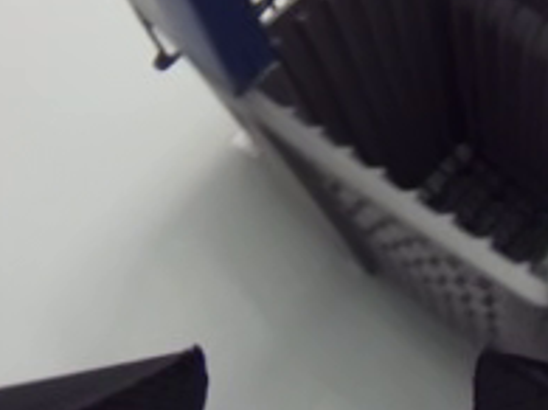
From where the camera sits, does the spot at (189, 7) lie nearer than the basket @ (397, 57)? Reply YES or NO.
YES
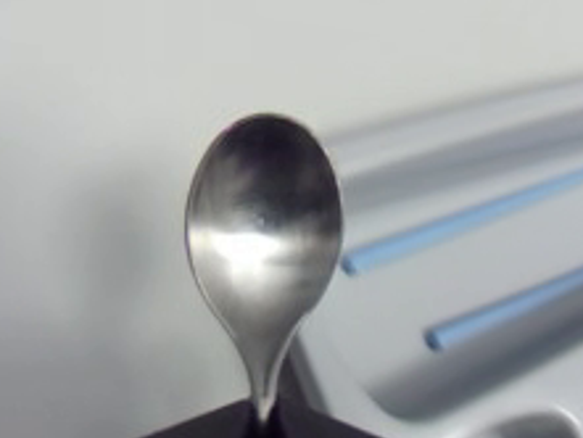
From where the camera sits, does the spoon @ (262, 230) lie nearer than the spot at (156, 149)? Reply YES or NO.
YES
